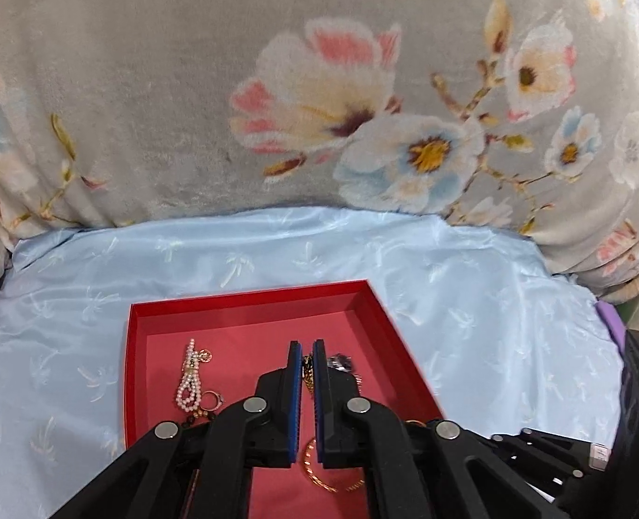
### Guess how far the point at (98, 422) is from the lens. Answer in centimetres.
17 centimetres

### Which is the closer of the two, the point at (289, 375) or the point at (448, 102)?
The point at (289, 375)

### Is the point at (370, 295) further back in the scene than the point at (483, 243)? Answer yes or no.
No

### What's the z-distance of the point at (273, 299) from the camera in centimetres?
27 centimetres

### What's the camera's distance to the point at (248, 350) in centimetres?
26 centimetres

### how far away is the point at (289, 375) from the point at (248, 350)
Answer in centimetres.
19 centimetres

